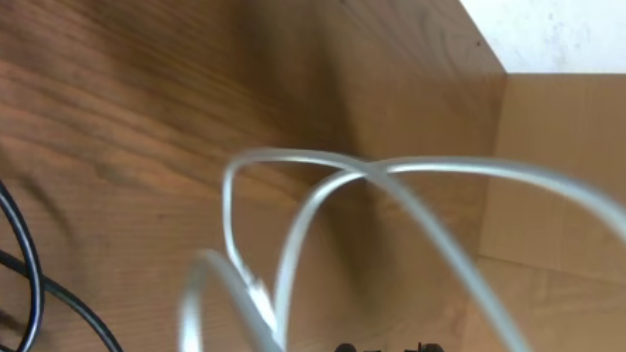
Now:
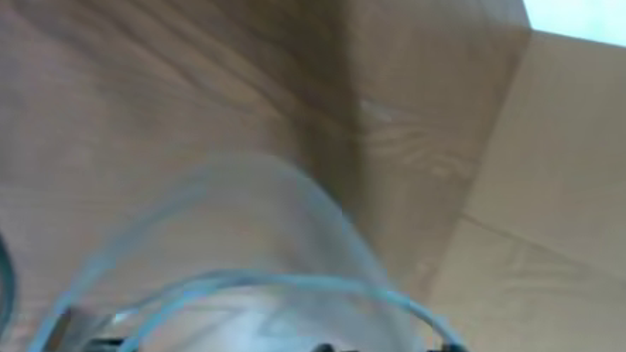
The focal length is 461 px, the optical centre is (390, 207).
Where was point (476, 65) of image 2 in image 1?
[463, 118]
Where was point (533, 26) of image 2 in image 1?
[508, 70]
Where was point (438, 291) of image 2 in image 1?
[471, 333]
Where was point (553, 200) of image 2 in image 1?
[561, 224]
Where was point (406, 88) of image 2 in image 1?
[403, 154]
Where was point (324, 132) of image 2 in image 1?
[339, 209]
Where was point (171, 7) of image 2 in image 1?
[205, 141]
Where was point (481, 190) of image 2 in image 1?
[491, 227]
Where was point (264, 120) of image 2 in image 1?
[288, 211]
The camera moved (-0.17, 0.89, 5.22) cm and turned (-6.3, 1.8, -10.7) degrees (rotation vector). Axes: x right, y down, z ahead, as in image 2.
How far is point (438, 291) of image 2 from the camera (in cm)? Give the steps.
Match in image 1: (471, 333)
Lens distortion: small
With the camera's turn undone = (471, 333) rotated by (6.3, -1.8, 10.7) degrees = (435, 291)
Shift in x = 435 − 438 = -3 px, too small to triangulate
Depth by eye ≈ 100.8 cm
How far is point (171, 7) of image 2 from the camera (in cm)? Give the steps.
Match in image 1: (205, 141)
Lens distortion: small
With the camera's turn undone = (205, 141) rotated by (6.3, -1.8, 10.7) degrees = (204, 51)
Shift in y = 51 − 7 = 44 px
Pixels from centre = 51 − 207 = -156 px
Depth = (focal length × move down − pixels from centre × move ahead) ÷ shift = (461 × 0.89 − (-156) × 5.22) ÷ 44 = (410.29 − (-814.32)) ÷ 44 = 1224.61 ÷ 44 = 27.8 cm
